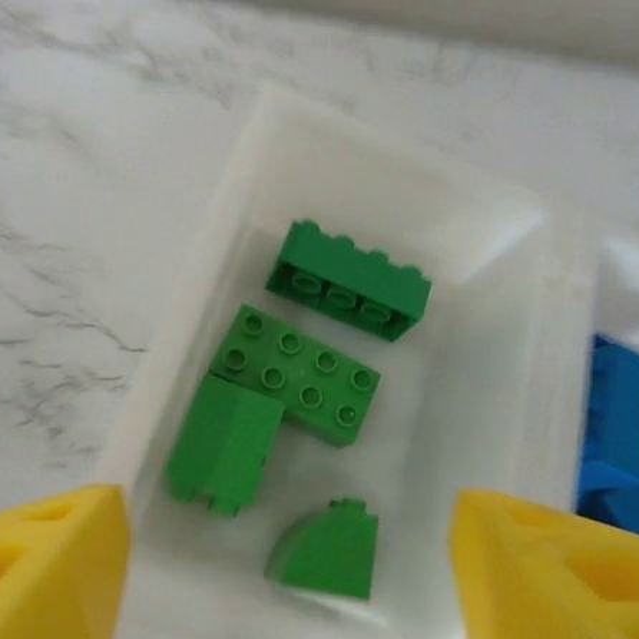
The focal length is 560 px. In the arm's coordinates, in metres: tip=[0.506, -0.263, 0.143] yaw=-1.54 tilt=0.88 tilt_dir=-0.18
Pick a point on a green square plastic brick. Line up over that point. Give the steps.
Green square plastic brick: at (224, 444)
Where the gripper would land: (209, 527)
Gap right in the image ≈ 0.001 m
Gap up in the image ≈ 0.027 m
Image right, in the arm's axes = (cos(yaw), sin(yaw)) = (cos(-1.54), sin(-1.54)) = (0.031, -1.000)
Image up, in the arm's axes = (-sin(yaw), cos(yaw)) = (1.000, 0.031)
Move = gap right × image right + gap up × image up = 0.001 × (0.031, -1.000) + 0.027 × (1.000, 0.031) = (0.027, 0.000) m
Goal = tip + move = (0.506, -0.263) + (0.027, 0.000) = (0.533, -0.263) m
Distance to move = √(0.027² + 0.000²) = 0.027 m
Lined up before moving (within 0.02 m)? 0.027 ≥ 0.02, so no
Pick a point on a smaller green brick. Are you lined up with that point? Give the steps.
Smaller green brick: at (325, 552)
Where the gripper would land: (209, 527)
Gap right in the image ≈ 0.039 m
Gap up in the image ≈ -0.007 m
Image right, in the arm's axes = (cos(yaw), sin(yaw)) = (cos(-1.54), sin(-1.54)) = (0.031, -1.000)
Image up, in the arm's axes = (-sin(yaw), cos(yaw)) = (1.000, 0.031)
Move = gap right × image right + gap up × image up = 0.039 × (0.031, -1.000) + (-0.007) × (1.000, 0.031) = (-0.006, -0.039) m
Goal = tip + move = (0.506, -0.263) + (-0.006, -0.039) = (0.500, -0.302) m
Distance to move = √((-0.006)² + (-0.039)²) = 0.039 m
Lined up (within 0.02 m)? 0.039 ≥ 0.02, so no
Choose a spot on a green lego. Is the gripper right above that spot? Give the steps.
Green lego: at (323, 272)
Where the gripper would land: (209, 527)
Gap right in the image ≈ 0.037 m
Gap up in the image ≈ 0.097 m
Image right, in the arm's axes = (cos(yaw), sin(yaw)) = (cos(-1.54), sin(-1.54)) = (0.031, -1.000)
Image up, in the arm's axes = (-sin(yaw), cos(yaw)) = (1.000, 0.031)
Move = gap right × image right + gap up × image up = 0.037 × (0.031, -1.000) + 0.097 × (1.000, 0.031) = (0.098, -0.034) m
Goal = tip + move = (0.506, -0.263) + (0.098, -0.034) = (0.604, -0.297) m
Distance to move = √(0.098² + (-0.034)²) = 0.104 m
Lined up (within 0.02 m)? 0.104 ≥ 0.02, so no
